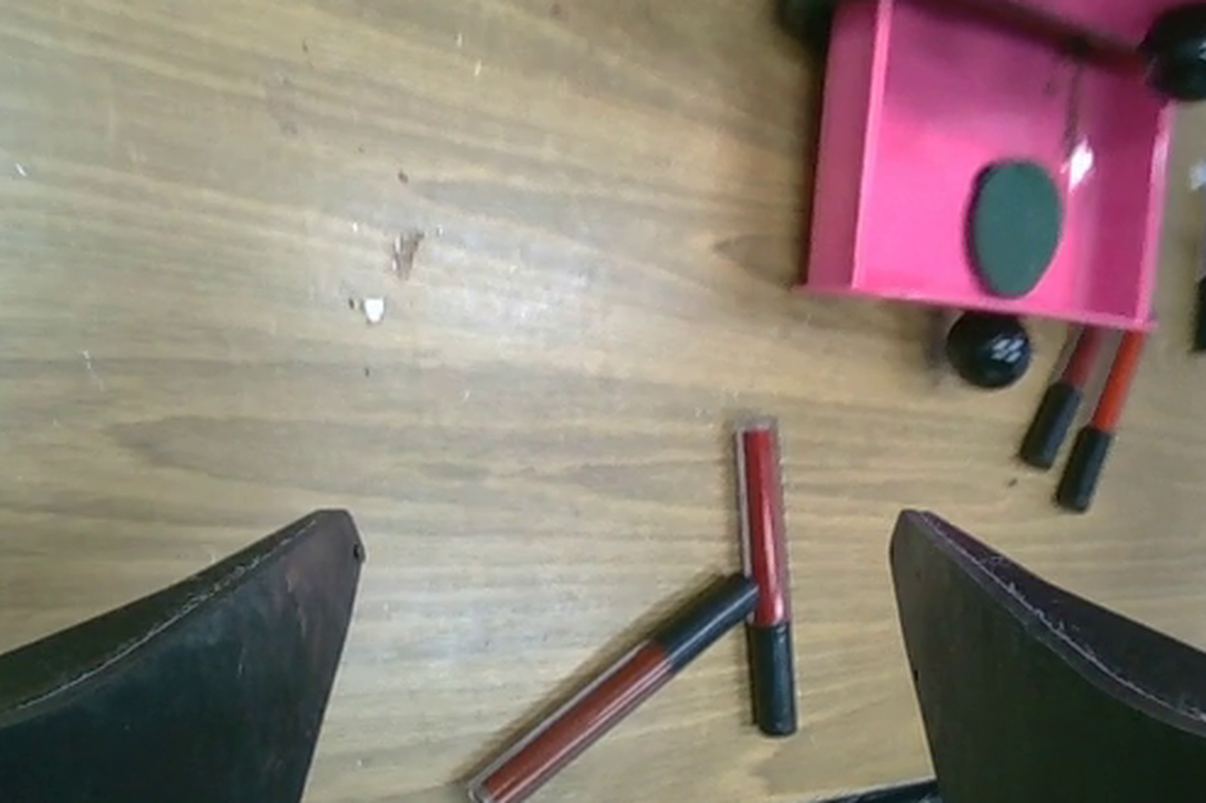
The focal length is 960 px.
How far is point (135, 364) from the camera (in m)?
0.208
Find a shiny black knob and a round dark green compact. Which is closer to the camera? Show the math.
Shiny black knob: at (1197, 42), depth ≈ 27.8 cm
Round dark green compact: at (1016, 211), depth ≈ 36.4 cm
Compare the depths: 27.8 < 36.4
Closer: shiny black knob
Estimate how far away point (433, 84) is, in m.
0.246
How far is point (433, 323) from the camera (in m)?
0.248
